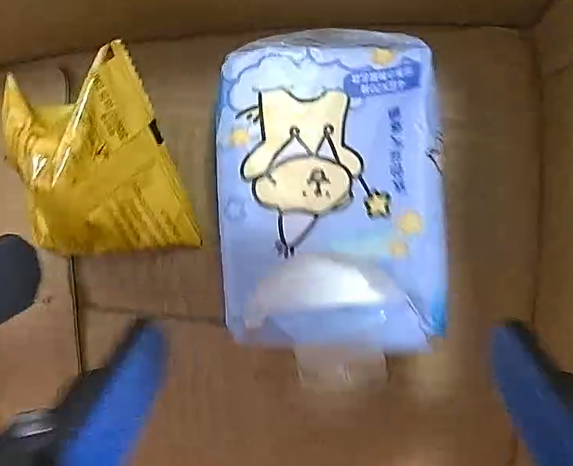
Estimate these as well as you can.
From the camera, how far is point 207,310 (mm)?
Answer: about 192 mm
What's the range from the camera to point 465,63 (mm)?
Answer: about 155 mm
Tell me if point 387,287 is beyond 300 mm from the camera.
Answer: no
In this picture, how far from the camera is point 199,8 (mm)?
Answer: about 146 mm
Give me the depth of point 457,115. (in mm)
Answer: about 160 mm
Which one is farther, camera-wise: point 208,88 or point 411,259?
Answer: point 208,88
